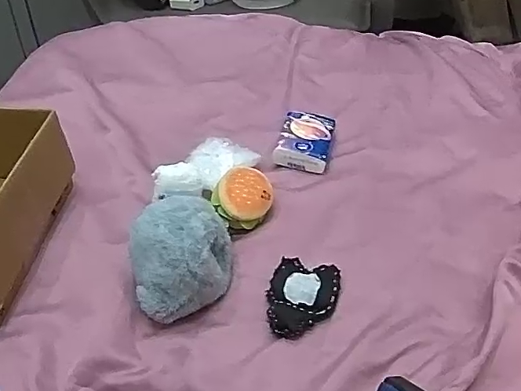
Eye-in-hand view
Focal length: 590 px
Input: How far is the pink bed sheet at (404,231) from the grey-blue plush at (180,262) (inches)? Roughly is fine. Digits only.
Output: 8
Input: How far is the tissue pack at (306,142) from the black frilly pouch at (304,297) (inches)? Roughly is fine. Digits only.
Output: 7
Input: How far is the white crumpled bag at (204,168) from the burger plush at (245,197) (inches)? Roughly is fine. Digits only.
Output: 3
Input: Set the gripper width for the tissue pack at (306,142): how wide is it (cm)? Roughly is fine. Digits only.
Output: 5
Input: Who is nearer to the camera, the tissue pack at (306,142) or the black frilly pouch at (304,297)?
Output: black frilly pouch
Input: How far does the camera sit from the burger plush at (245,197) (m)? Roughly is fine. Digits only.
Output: 0.49
